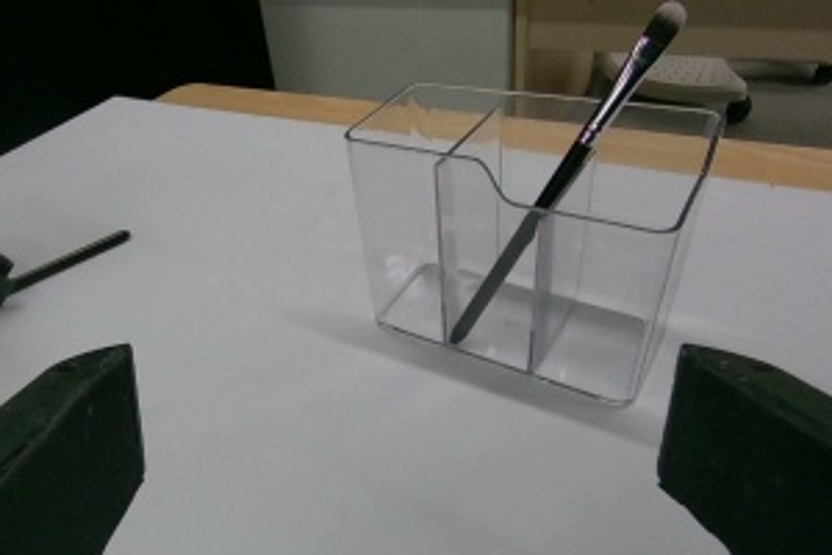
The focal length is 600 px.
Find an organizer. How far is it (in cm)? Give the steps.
Position in the image: (456, 148)
Edge pixels: (354, 169), (679, 263)
Size in the image = √((679 - 354)² + (263 - 169)²) = 338 px
Real size ≈ 12.5 cm
Depth = focal length · real size / size in the image = 600 · 12.5 / 338 = 22.2 cm
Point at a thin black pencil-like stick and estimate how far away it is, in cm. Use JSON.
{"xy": [120, 237], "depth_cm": 40.6}
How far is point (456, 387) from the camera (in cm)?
26.9
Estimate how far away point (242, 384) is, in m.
0.290
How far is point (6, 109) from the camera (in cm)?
129.5
